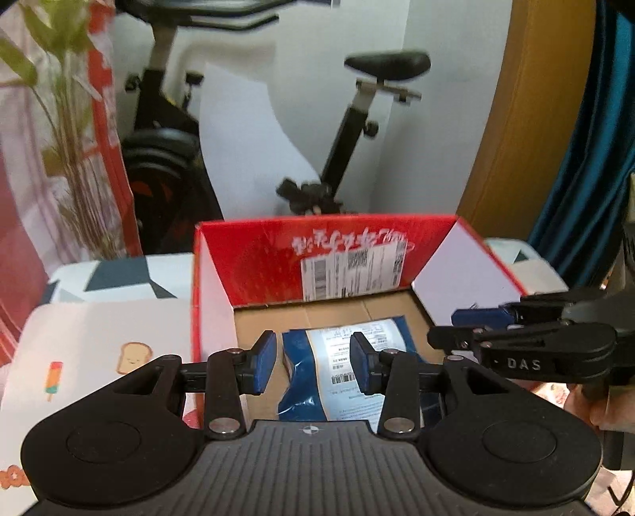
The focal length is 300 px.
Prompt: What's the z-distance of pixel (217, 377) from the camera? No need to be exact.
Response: 0.08 m

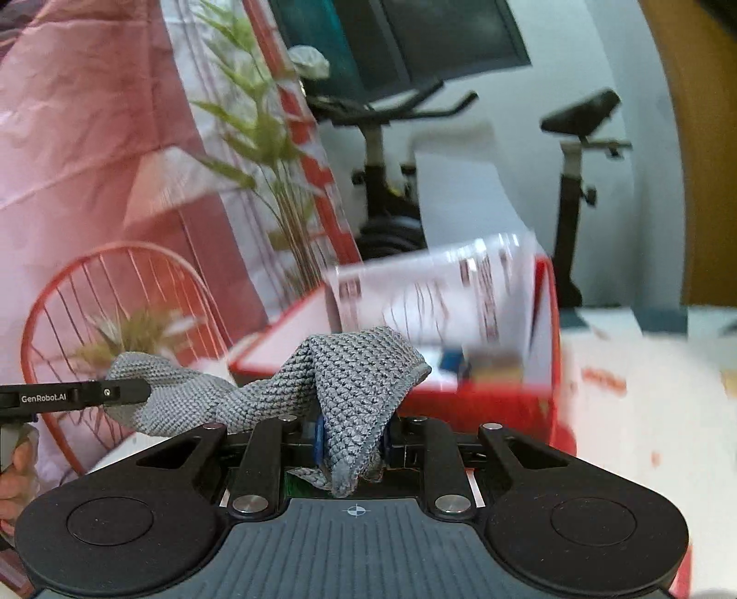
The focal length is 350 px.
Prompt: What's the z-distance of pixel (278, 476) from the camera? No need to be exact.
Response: 0.07 m

